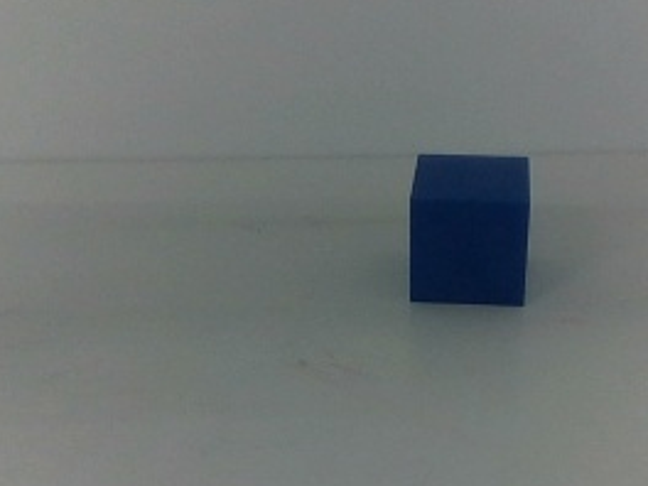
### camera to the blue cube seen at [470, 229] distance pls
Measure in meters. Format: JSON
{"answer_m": 0.468}

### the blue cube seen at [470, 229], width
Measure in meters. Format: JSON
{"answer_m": 0.050}

